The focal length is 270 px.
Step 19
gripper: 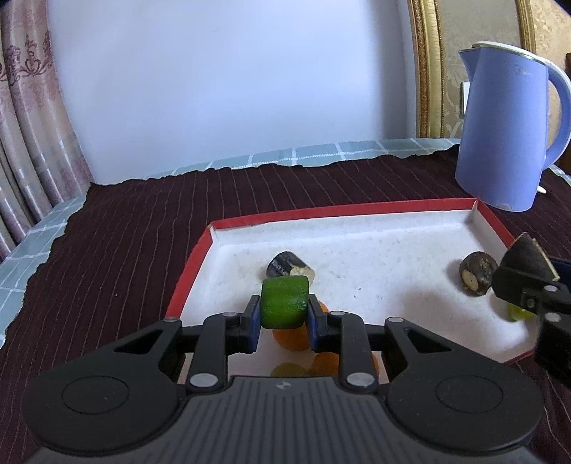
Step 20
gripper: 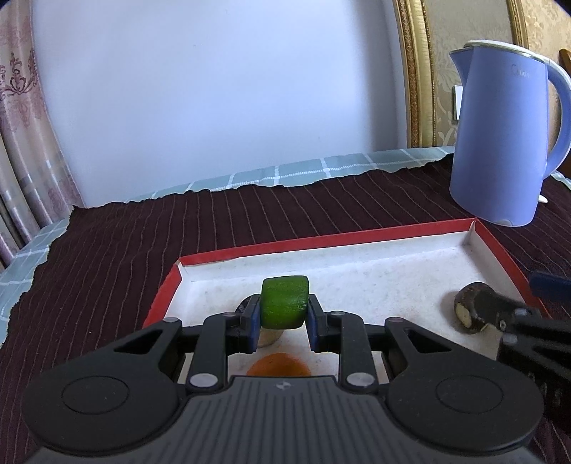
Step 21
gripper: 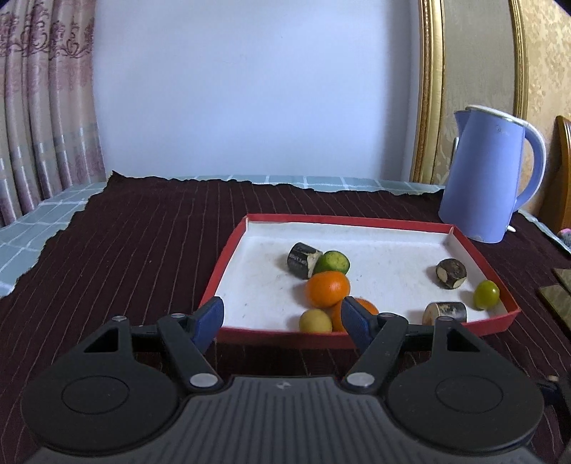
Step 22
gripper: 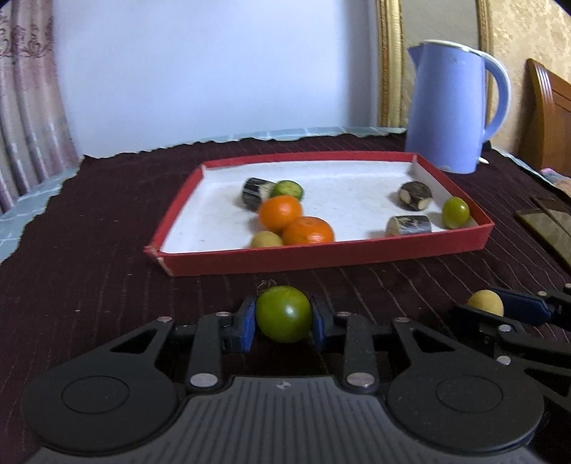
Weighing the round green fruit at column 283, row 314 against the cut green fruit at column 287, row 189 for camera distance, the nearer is the round green fruit.
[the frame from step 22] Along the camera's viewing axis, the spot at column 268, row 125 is 839 mm out.
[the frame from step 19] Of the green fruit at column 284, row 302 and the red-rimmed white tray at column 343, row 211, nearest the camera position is the green fruit.
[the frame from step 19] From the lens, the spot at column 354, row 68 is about 606 mm away.
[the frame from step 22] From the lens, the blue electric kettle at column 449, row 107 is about 340 mm away.
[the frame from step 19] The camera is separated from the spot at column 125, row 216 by 415 mm.
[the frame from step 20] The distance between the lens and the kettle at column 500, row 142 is 223 mm.
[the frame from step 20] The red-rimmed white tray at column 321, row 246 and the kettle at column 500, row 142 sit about 253 mm from each other.
